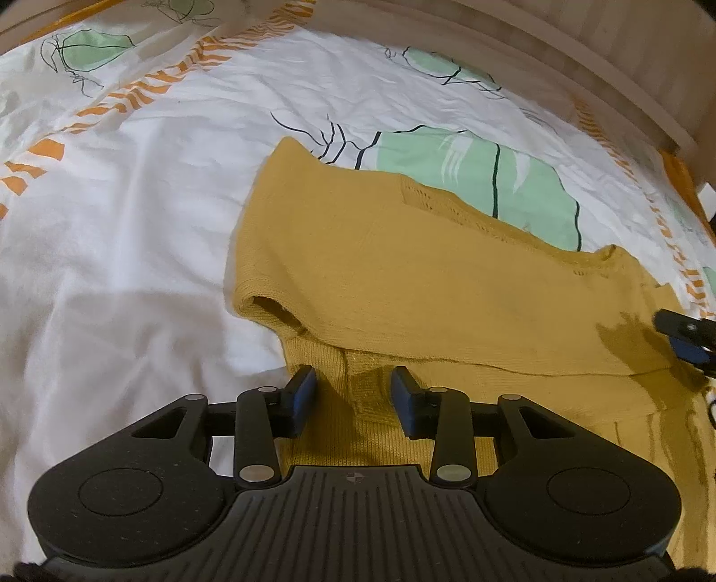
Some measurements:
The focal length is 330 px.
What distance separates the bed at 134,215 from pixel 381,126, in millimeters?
241 millimeters.
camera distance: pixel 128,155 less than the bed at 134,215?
No.
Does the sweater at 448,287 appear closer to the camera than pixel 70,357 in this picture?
No.
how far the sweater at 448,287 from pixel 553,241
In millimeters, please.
152 millimeters.
